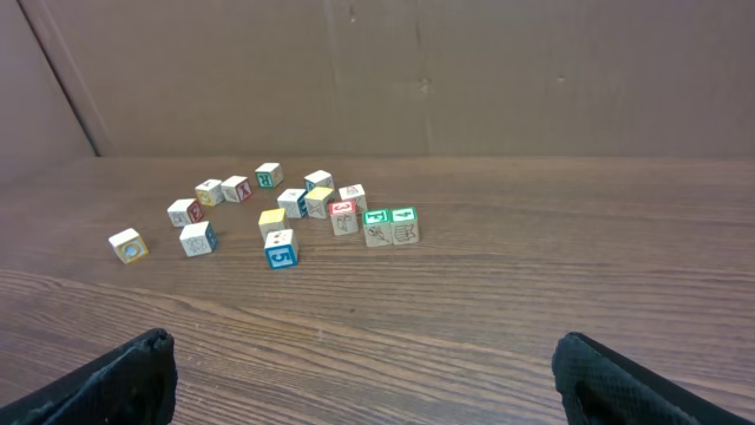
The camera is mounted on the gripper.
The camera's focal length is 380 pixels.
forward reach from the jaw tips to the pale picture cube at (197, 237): 13 inches
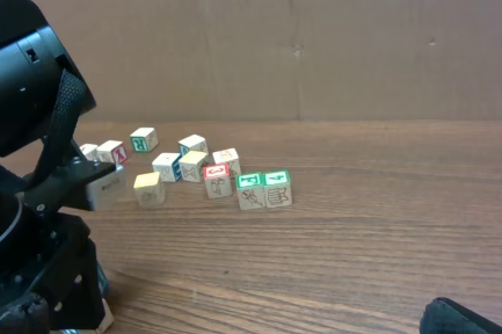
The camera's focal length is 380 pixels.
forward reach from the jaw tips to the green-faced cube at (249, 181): 13 inches
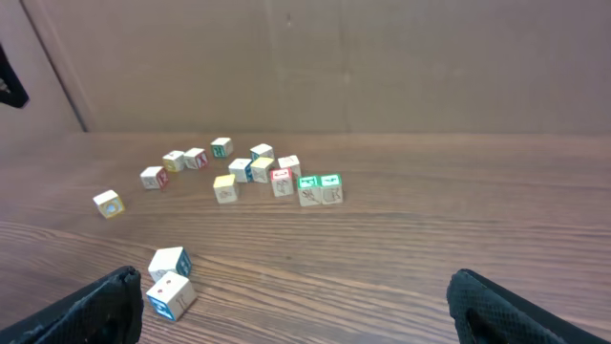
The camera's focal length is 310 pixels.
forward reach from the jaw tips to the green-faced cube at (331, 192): 12 inches
